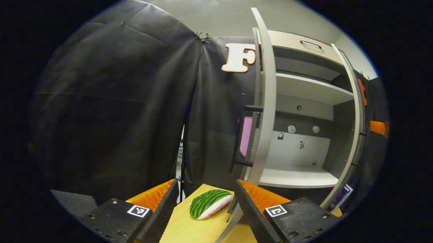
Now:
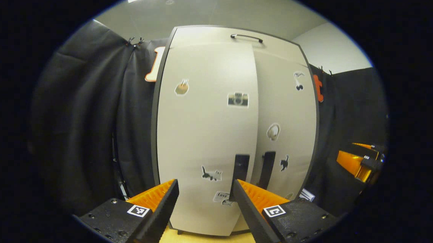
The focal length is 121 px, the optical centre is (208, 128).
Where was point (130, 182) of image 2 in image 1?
[192, 163]
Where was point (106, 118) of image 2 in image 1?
[183, 98]
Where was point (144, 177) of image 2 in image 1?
[206, 161]
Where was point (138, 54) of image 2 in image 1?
[209, 48]
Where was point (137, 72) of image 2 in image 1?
[210, 62]
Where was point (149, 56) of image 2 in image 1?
[222, 50]
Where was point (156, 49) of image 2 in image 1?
[226, 45]
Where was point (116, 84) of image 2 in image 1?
[193, 70]
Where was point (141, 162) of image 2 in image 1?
[209, 144]
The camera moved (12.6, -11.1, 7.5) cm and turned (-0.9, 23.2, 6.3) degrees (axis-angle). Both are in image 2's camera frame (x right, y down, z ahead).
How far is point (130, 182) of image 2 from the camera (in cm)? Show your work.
Same point in image 1: (192, 163)
Lens distortion: too large to triangulate
Depth ≈ 59.6 cm
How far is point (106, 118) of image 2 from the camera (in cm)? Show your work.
Same point in image 1: (183, 98)
Lens distortion: too large to triangulate
Depth ≈ 47.0 cm
